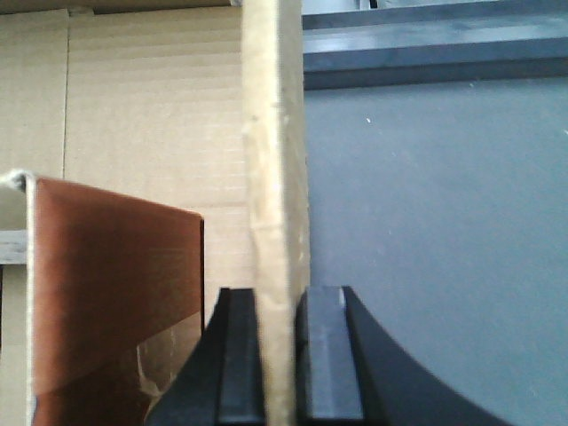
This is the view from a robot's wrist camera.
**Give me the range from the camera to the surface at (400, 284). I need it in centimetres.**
Roughly 54.1 cm from the viewpoint.

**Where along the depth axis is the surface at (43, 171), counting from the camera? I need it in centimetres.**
Maybe 29.3 cm.

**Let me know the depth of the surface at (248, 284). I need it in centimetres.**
Estimated at 29.4 cm.

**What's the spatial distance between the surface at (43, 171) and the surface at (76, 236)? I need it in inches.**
Around 7.6 in.

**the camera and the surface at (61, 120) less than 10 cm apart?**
Nope

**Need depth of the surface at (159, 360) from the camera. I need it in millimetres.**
Roughly 194 mm from the viewpoint.

